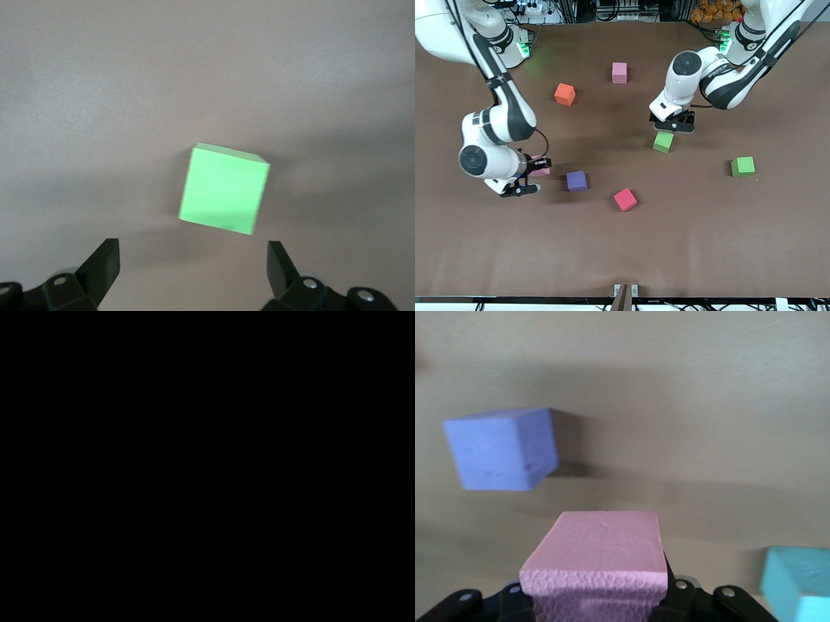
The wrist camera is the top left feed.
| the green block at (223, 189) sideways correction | 2.2 centimetres to the right |
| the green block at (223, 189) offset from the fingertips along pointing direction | 3.8 centimetres |
